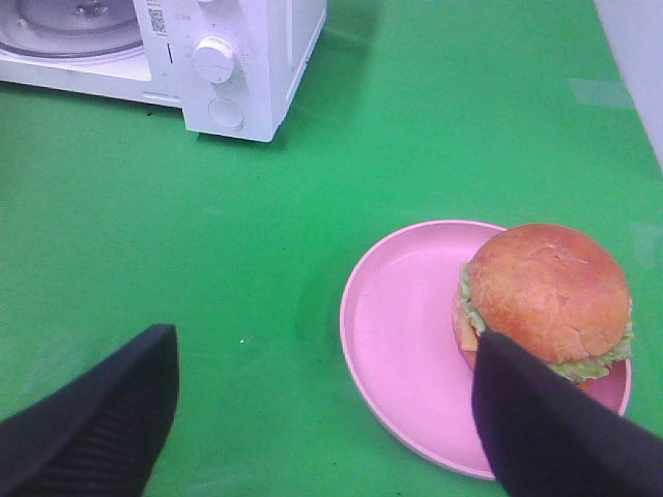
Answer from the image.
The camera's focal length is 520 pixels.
> If we only count the gripper's forward direction, how far is the pink plate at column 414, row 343 from the fingertips? A rough figure will do. Say it as you would aloud.
twenty-three centimetres
> How much lateral travel brings the tool tip in line with the pink plate? A rough figure will do. Say it as you would aloud.
right by seven centimetres
> How far ahead of your fingertips is the burger, counting only the way the gripper faces? A rough figure will do. Say it as you would aloud.
fifteen centimetres
> distance left right from fingers to the burger? A rough figure will do. Say it as you would aloud.
right by twelve centimetres
